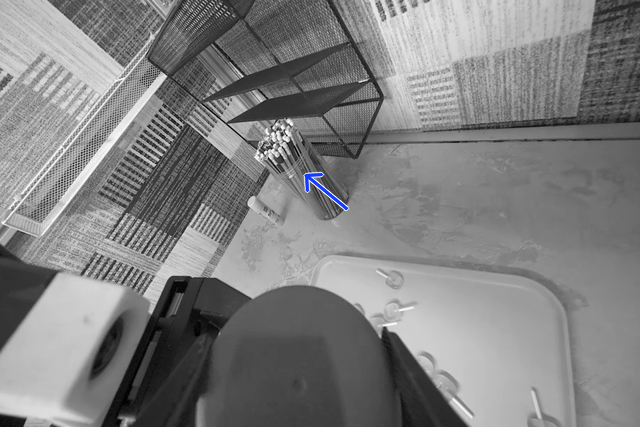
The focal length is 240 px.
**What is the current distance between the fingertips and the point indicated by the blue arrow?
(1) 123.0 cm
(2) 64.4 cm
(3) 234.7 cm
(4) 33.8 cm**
4

